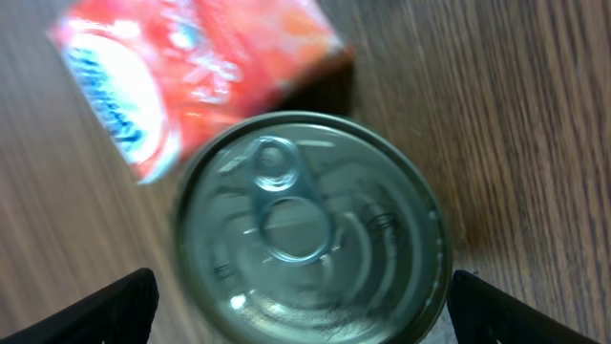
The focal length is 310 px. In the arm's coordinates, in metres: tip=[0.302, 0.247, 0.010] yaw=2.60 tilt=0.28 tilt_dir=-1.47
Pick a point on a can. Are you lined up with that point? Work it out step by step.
Can: at (315, 249)
Spot straight below the gripper: (302, 284)
Offset right in the picture: about 0.005 m
Offset up in the picture: about 0.016 m
Picture right, in the arm's axes = (cos(yaw), sin(yaw)) = (cos(2.60), sin(2.60)) = (-0.857, 0.516)
Picture up, in the arm's axes = (-sin(yaw), cos(yaw)) = (-0.516, -0.857)
Move = offset right * picture right + offset up * picture up = 0.005 * (-0.857, 0.516) + 0.016 * (-0.516, -0.857) = (-0.013, -0.011) m
New position = tip + move = (0.302, 0.247) + (-0.013, -0.011) = (0.289, 0.236) m
Length of the move = sqrt((-0.013)^2 + (-0.011)^2) = 0.017 m
Lined up (within 0.02 m)? 0.017 < 0.02, so yes
